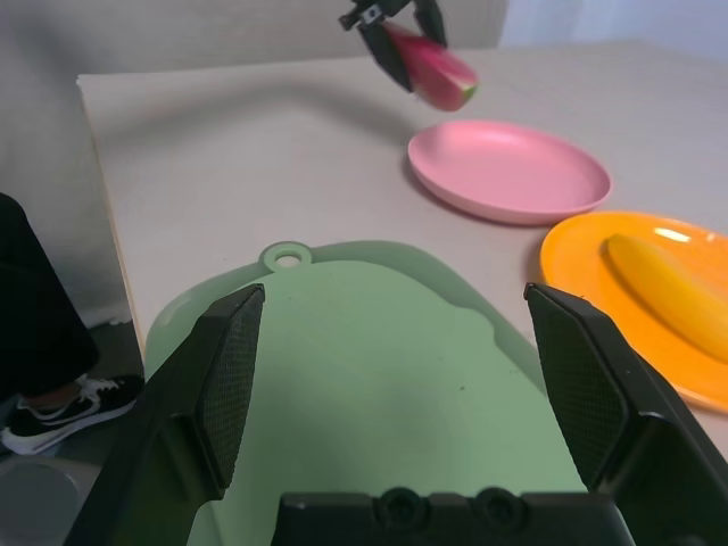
The 3D distance between the bare mat at pixel (x=377, y=386) and the point at (x=339, y=256) comes to eleven centimetres.
The distance between the lens and the pink plate at pixel (x=512, y=171) is forty-four centimetres.
As the crow flies, the pink plate at pixel (x=512, y=171) to the point at (x=702, y=79) is fifty-nine centimetres.
The real-world distance between the point at (x=23, y=232) and the point at (x=593, y=291) is approximately seventy-two centimetres.
The point at (x=329, y=125) sits fifty centimetres from the camera.
Along the camera's viewing axis, the point at (x=593, y=291) is thirty-one centimetres out.
The bare mat at pixel (x=377, y=386) has a depth from the camera of twenty-four centimetres.
Looking through the camera, the point at (x=232, y=171) is about forty-one centimetres away.
